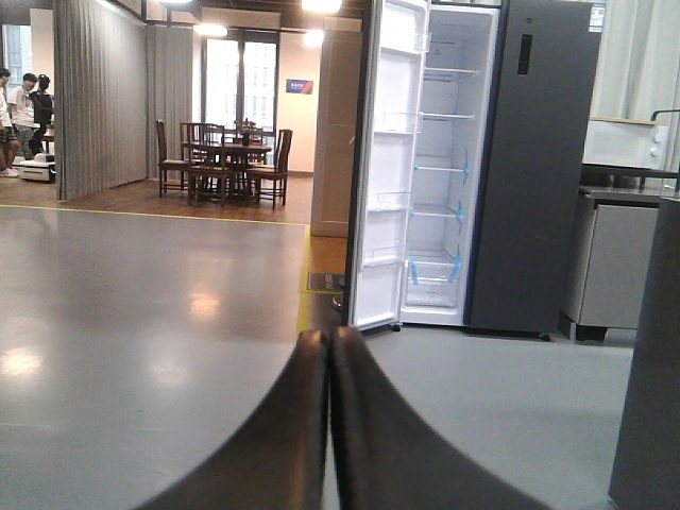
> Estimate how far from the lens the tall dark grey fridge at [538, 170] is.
The tall dark grey fridge at [538, 170] sits about 2.60 meters away.
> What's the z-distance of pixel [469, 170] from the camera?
Approximately 2.75 meters.
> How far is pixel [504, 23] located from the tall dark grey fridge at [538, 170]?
The distance is about 0.71 meters.
